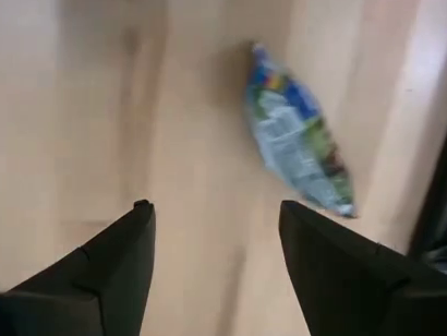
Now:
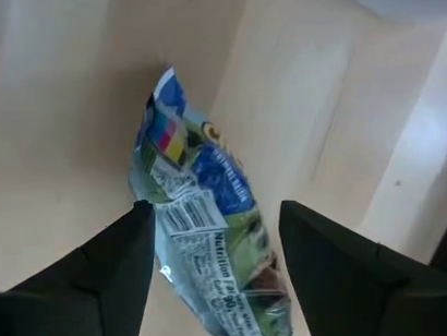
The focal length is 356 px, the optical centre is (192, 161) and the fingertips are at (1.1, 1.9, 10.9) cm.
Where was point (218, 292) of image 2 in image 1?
[304, 172]
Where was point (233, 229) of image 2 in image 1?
[309, 128]
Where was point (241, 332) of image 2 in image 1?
[321, 193]
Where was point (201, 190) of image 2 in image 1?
[289, 108]
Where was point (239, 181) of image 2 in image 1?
[312, 100]
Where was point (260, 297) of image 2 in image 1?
[330, 170]
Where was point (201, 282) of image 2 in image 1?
[292, 168]
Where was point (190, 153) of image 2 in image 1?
[284, 86]
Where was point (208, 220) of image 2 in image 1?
[293, 127]
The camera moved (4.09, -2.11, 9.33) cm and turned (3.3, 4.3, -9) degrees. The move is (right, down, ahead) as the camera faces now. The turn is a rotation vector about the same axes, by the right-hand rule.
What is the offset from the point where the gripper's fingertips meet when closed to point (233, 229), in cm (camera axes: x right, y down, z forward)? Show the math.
Match in image 1: (309, 128)
Lens distortion: small
Without the rotation = (309, 128) rotated by (-3.3, -4.3, 9) degrees = (282, 165)
Disparity in y = 165 - 229 = -64 px
Pixels from centre = 165 - 161 = 4 px
Depth = (focal length · move down - pixels from centre · move ahead) / disparity = (356 · (-2.11) - 4 · 9.33) / (-64) = (-751.16 - 37.32) / (-64) = -788.48 / (-64) = 12.3 cm
Right of the camera = (x - centre x) · depth / focal length = (233 - 192) · 12.3 / 356 = 1.4 cm
Down from the camera = (y - centre y) · depth / focal length = (229 - 161) · 12.3 / 356 = 2.3 cm
Offset = (right, down, depth) - fingertips = (1.4, 2.3, 12.3) - (1.1, 1.9, 10.9) = (0.3, 0.4, 1.4) cm
Between the fingers? maybe
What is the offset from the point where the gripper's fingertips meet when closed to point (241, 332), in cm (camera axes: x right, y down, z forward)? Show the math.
Match in image 1: (321, 193)
Lens distortion: small
Without the rotation = (321, 193) rotated by (-3.3, -4.3, 9) degrees = (285, 230)
Disparity in y = 230 - 332 = -102 px
Pixels from centre = 230 - 161 = 69 px
Depth = (focal length · move down - pixels from centre · move ahead) / disparity = (356 · (-2.11) - 69 · 9.33) / (-102) = (-751.16 - 643.77) / (-102) = -1394.93 / (-102) = 13.7 cm
Right of the camera = (x - centre x) · depth / focal length = (241 - 192) · 13.7 / 356 = 1.9 cm
Down from the camera = (y - centre y) · depth / focal length = (332 - 161) · 13.7 / 356 = 6.6 cm
Offset = (right, down, depth) - fingertips = (1.9, 6.6, 13.7) - (1.1, 1.9, 10.9) = (0.8, 4.7, 2.8) cm
Between the fingers? no
